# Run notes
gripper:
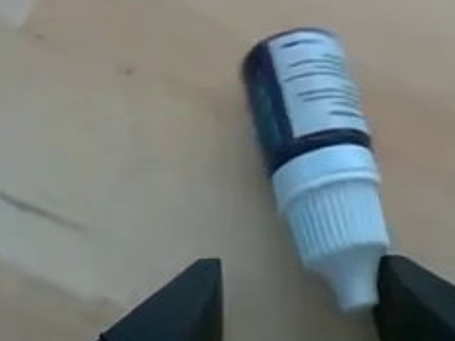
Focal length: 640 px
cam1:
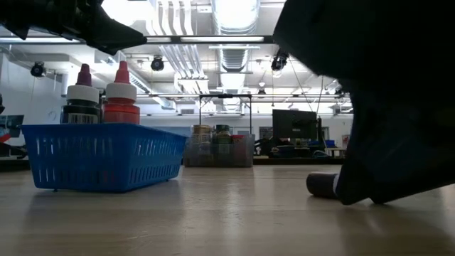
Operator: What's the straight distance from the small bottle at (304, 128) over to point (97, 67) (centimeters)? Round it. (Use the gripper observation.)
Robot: roughly 5 cm
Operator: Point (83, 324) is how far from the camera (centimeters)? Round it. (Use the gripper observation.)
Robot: About 11 cm from the camera.
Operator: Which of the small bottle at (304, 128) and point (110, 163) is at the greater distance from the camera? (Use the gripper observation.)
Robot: That would be point (110, 163).
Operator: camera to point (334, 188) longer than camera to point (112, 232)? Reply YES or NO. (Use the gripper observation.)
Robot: NO
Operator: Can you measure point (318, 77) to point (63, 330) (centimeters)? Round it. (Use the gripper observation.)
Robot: I get 6 cm.
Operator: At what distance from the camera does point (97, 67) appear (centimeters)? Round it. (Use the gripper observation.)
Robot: It's roughly 13 cm from the lens.
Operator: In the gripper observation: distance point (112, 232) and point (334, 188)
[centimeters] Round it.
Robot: About 4 cm, straight-line.
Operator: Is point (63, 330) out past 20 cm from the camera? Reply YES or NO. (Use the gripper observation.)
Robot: NO
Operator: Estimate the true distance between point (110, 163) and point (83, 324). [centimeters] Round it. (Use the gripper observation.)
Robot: About 3 cm.
